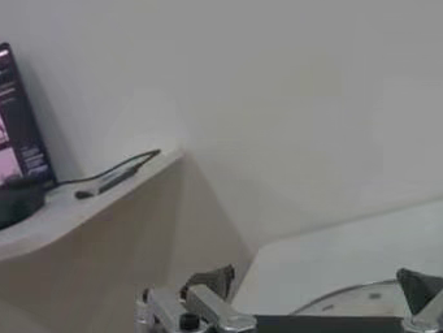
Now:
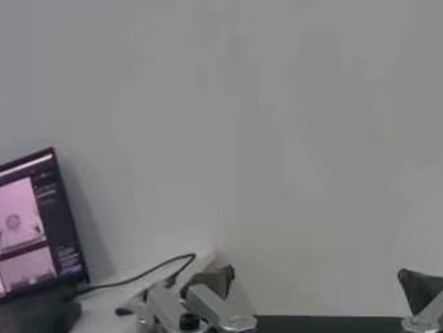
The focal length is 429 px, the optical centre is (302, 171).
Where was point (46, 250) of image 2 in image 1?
[9, 151]
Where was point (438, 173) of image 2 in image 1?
[406, 66]
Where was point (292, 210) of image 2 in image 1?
[259, 106]
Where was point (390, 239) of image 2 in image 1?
[356, 135]
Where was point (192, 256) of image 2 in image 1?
[157, 152]
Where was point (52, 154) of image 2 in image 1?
[7, 49]
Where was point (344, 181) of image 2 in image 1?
[311, 75]
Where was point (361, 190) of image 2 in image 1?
[328, 85]
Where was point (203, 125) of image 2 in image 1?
[164, 17]
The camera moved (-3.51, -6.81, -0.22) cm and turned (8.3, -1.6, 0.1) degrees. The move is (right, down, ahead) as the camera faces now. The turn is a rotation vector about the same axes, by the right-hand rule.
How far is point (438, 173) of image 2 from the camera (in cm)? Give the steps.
In image 1: (406, 66)
Lens distortion: small
Without the rotation = (406, 66) rotated by (-8.3, 1.6, -0.1) degrees = (416, 129)
Disparity in y = 129 - 173 = -44 px
Pixels from centre = 129 - 171 = -42 px
Depth = (focal length · move down - pixels from centre · move ahead) / disparity = (429 · (-6.81) - (-42) · (-0.22)) / (-44) = (-2921.49 - 9.24) / (-44) = -2930.73 / (-44) = 66.6 cm
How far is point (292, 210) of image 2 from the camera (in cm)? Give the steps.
In image 1: (259, 106)
Lens distortion: small
Without the rotation = (259, 106) rotated by (-8.3, 1.6, -0.1) degrees = (271, 169)
Disparity in y = 169 - 210 = -41 px
Pixels from centre = 169 - 171 = -2 px
Depth = (focal length · move down - pixels from centre · move ahead) / disparity = (429 · (-6.81) - (-2) · (-0.22)) / (-41) = (-2921.49 - 0.44) / (-41) = -2921.93 / (-41) = 71.3 cm
